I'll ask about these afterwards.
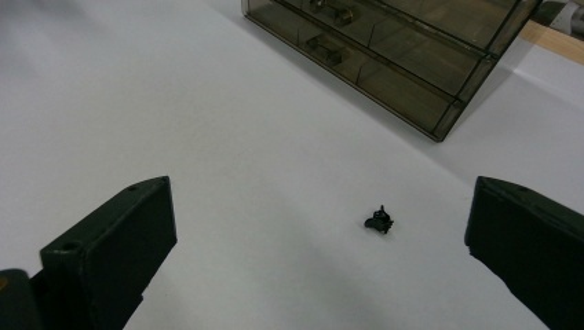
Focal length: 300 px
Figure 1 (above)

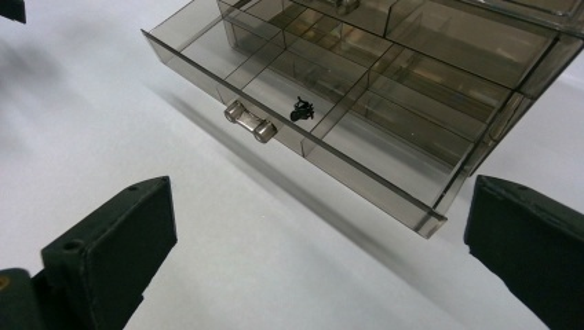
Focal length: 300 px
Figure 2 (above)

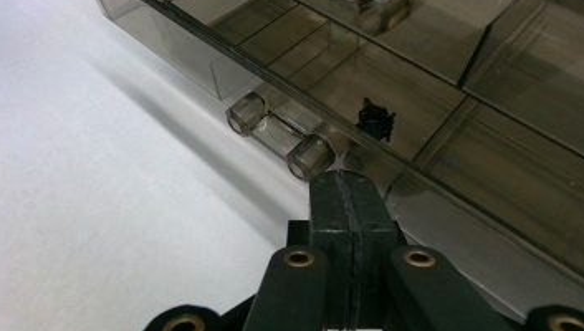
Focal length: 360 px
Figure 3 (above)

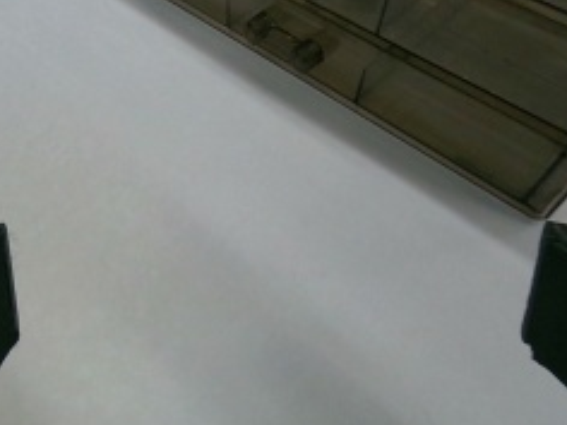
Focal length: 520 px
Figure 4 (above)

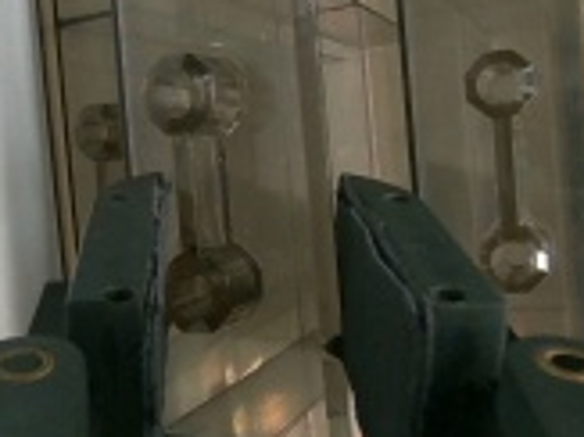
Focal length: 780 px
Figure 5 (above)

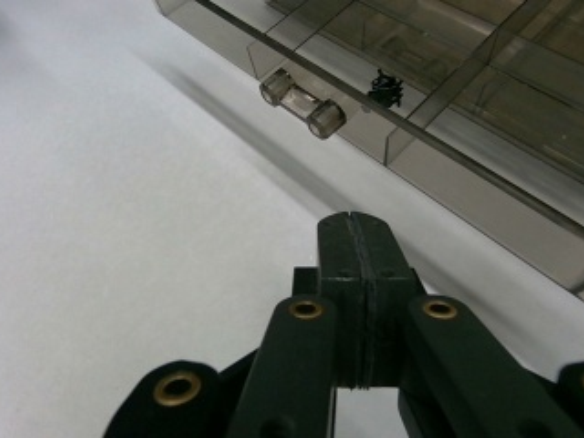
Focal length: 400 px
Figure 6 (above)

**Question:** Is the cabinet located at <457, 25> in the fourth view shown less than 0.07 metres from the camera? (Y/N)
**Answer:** N

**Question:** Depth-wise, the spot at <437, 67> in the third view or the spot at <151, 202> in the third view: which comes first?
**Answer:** the spot at <437, 67> in the third view

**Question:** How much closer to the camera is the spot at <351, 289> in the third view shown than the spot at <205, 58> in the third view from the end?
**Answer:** 0.157 metres

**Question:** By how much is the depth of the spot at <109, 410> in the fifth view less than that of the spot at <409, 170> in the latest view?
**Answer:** 0.057 metres

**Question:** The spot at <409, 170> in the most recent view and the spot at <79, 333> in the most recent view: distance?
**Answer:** ~0.141 metres

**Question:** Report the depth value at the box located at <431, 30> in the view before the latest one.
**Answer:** ~0.125 metres

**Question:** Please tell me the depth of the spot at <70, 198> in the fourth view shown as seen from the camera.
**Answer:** ~0.187 metres

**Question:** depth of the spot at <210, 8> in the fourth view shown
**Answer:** ~0.237 metres

